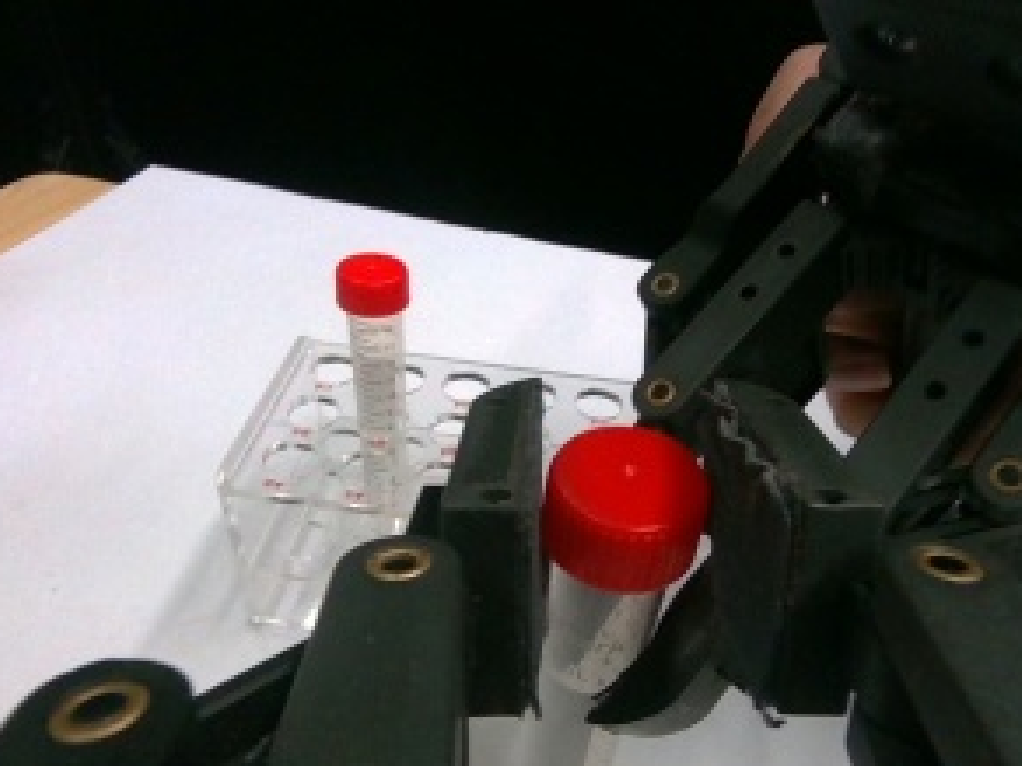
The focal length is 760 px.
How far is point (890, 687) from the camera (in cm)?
6.9
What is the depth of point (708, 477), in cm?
9.4
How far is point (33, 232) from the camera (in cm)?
49.1
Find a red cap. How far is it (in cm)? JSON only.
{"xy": [624, 480], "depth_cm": 9.1}
